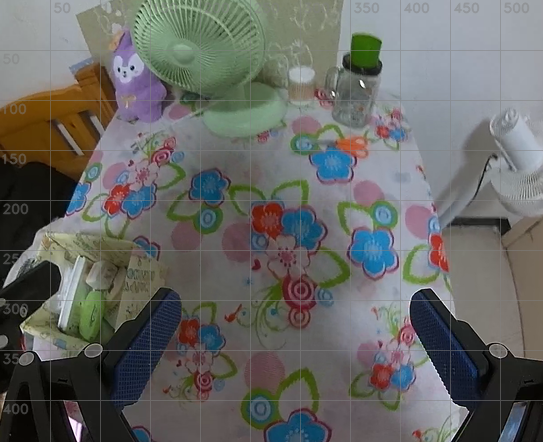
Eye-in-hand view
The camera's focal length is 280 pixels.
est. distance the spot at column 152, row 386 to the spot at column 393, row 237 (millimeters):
424
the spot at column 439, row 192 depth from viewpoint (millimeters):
906
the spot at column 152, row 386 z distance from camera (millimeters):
316
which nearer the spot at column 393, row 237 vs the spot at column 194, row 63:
spot at column 194, row 63
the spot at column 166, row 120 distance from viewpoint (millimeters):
567
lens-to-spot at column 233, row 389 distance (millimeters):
313
